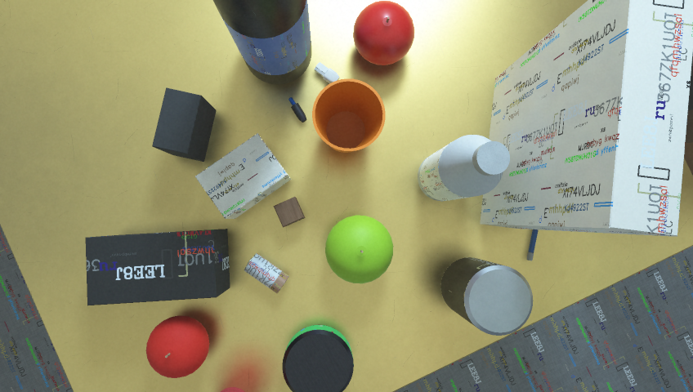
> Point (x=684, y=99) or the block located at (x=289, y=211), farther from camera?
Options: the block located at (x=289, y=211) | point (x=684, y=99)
the block located at (x=289, y=211)
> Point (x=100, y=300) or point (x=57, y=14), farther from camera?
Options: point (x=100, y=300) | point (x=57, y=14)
point (x=57, y=14)
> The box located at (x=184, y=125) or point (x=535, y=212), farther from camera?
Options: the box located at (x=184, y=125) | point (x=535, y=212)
the box located at (x=184, y=125)
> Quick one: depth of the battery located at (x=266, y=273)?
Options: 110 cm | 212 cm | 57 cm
57 cm
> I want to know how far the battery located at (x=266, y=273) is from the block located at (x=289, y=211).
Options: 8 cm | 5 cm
8 cm
